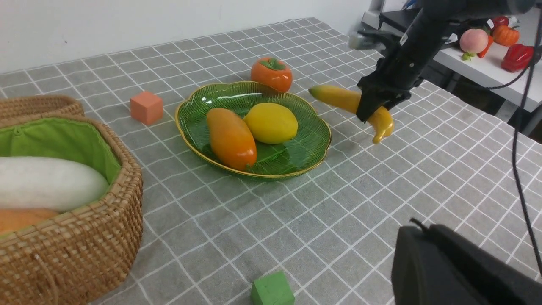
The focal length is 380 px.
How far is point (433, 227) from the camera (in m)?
0.111
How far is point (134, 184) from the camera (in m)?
0.378
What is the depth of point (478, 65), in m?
1.271
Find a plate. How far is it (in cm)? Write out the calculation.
Pixel: (286, 159)
Endpoints: (178, 106), (325, 154)
Size in pixels = sqrt((325 - 178)**2 + (154 - 106)**2) = 155 px
Physical size ~ 25.6 cm
Depth = focal length * physical size / size in pixels = 380 * 25.6 / 155 = 62.8 cm
